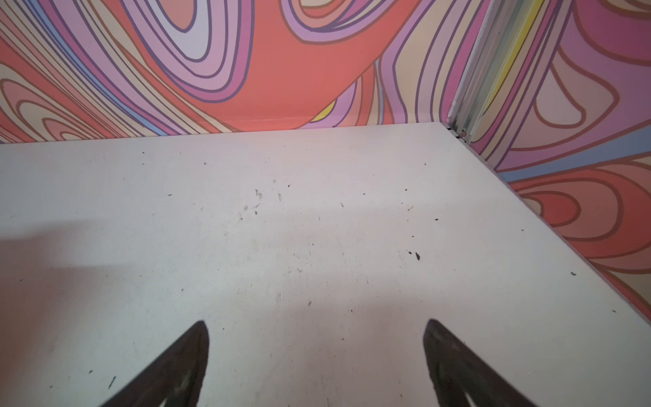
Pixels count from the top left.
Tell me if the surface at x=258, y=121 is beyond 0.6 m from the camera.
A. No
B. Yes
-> A. No
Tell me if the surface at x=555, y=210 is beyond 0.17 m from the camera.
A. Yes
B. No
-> A. Yes
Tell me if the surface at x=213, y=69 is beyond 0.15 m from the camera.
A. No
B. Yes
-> B. Yes
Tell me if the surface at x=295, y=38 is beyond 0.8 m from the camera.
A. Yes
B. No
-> B. No
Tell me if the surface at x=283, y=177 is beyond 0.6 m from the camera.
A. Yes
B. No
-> B. No
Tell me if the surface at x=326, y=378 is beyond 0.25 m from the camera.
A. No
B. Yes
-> A. No
